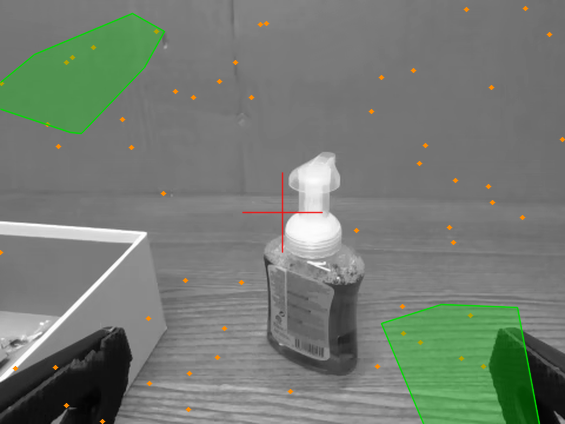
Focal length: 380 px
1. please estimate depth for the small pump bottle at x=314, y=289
27.7 centimeters
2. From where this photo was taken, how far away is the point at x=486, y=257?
45.8 centimeters
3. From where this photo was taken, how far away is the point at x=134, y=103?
59.1 centimeters
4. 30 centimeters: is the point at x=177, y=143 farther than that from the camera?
yes
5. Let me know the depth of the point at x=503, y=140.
56.7 centimeters
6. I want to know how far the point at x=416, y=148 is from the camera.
58.6 centimeters
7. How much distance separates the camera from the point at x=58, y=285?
35.9 centimeters
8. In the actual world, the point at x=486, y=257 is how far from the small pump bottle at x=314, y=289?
29.2 centimeters
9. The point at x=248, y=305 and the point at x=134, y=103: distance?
37.9 centimeters
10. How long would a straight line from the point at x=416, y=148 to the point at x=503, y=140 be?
13.3 centimeters
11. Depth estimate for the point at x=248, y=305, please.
39.1 centimeters
